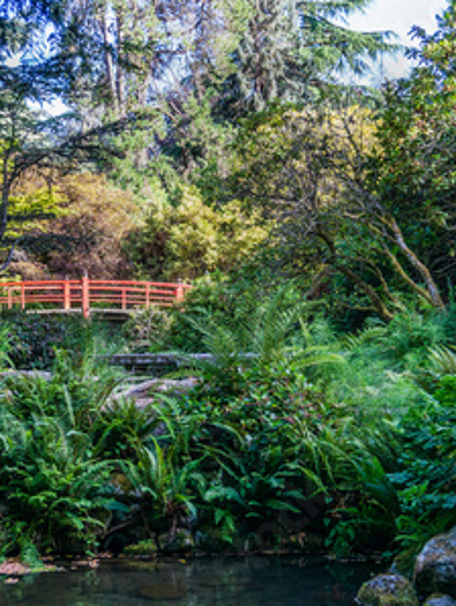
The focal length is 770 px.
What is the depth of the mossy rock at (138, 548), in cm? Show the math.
Opposite edges: (123, 548), (157, 548)
Actual size ~ 28.3 cm
Size in pixels = 157 - 123 = 34 px
Depth = focal length * actual size / size in pixels = 770 * 28.3 / 34 = 640.9 cm
